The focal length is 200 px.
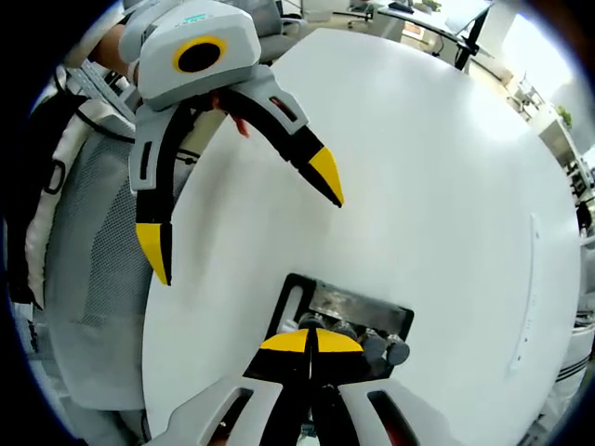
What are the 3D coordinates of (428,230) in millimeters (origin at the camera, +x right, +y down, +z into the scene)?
(140, -6, 195)

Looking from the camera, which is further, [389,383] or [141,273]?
[141,273]

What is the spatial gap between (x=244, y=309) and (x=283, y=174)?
15.6 cm

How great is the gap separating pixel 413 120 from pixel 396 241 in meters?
0.197

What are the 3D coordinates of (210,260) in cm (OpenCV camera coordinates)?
(-10.7, 2.8, 20.2)

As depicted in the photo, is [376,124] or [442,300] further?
[376,124]

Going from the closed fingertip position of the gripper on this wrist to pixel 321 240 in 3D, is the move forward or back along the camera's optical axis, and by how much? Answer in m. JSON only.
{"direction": "forward", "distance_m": 0.075}

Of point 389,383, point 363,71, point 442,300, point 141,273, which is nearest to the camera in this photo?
point 389,383

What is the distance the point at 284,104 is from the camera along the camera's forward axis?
12.4cm

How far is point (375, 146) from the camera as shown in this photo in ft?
0.726

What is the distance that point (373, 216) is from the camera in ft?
0.665

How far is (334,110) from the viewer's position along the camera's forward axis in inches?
9.37

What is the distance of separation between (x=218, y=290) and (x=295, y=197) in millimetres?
133

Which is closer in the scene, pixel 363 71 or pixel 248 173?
pixel 248 173

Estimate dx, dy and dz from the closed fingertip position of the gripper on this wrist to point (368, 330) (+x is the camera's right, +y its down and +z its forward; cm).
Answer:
(4.4, 1.1, 0.9)

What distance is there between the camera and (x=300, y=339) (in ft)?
0.300

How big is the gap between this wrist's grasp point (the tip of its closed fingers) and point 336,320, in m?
0.024

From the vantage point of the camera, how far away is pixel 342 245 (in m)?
0.198

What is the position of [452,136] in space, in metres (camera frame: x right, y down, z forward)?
(0.236, -0.161, 0.223)

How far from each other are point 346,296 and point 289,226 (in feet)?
0.313

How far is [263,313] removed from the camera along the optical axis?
0.188 metres

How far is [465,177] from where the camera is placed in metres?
0.207

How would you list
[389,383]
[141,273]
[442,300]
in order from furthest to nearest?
[141,273] > [442,300] > [389,383]

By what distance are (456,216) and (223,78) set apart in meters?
0.276

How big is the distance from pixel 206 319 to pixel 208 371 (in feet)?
0.230

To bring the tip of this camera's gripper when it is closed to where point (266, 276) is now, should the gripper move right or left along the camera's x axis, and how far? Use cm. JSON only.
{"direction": "left", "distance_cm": 4.4}

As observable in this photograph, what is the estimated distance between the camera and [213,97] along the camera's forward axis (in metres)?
0.111
